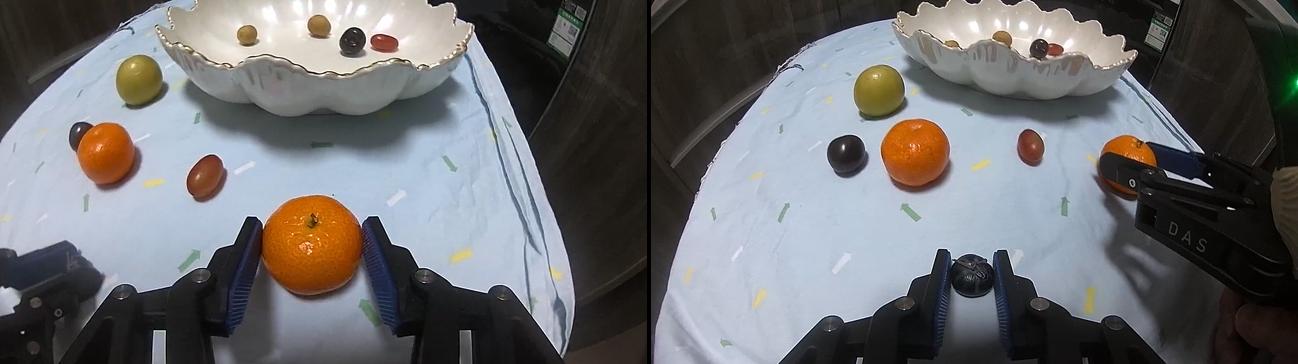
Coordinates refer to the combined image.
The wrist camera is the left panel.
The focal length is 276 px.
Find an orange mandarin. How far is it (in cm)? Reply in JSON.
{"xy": [312, 244], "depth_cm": 10.3}
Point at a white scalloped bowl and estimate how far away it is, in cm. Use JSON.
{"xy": [321, 96], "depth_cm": 15.4}
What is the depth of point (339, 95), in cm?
15.2
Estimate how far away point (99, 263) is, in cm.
11.7
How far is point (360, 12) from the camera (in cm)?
31.4
